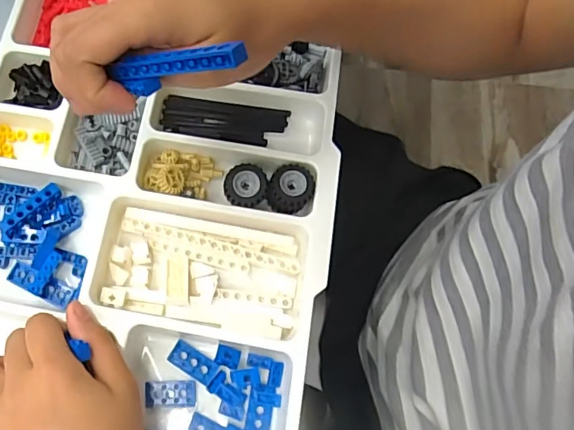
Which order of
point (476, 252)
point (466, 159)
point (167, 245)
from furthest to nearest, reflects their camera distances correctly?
point (466, 159) → point (476, 252) → point (167, 245)

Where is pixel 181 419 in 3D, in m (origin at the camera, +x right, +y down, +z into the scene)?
(-0.071, 0.131, 0.321)

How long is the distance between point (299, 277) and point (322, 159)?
0.083 m

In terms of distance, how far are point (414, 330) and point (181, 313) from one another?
20.1 centimetres

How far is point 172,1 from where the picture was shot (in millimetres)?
235

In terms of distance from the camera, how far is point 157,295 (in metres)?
0.332

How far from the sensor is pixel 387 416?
0.462 metres

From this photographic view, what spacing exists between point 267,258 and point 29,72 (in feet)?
0.749

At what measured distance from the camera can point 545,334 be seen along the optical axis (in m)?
0.315

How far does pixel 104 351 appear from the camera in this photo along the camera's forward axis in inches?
11.32

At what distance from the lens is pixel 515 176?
1.195 ft

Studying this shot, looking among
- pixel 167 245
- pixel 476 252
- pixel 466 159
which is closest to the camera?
pixel 167 245

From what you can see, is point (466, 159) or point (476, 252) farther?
point (466, 159)

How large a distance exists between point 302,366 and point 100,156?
19.8 centimetres

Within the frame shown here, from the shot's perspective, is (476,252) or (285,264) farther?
(476,252)

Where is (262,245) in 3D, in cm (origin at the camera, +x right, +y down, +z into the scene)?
(-2.1, 2.1, 35.3)

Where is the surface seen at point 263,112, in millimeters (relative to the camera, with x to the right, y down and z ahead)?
(-21, -77, 378)

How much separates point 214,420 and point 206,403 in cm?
1.1

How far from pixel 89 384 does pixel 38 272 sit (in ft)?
0.341

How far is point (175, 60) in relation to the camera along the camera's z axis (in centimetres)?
22.3

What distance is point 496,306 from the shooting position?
36.3 cm

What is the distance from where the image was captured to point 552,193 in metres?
0.326
